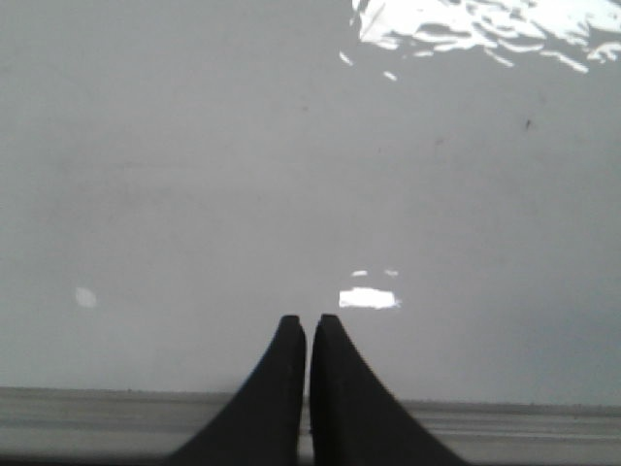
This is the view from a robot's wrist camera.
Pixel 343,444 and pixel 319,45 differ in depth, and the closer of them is pixel 343,444.
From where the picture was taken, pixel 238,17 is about 172 millimetres away.
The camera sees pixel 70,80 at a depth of 170 millimetres.
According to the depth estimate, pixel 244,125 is 170 millimetres from the camera.
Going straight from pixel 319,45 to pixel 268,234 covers 70 millimetres.
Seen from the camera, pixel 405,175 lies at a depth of 168 millimetres.
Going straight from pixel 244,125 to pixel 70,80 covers 63 millimetres.
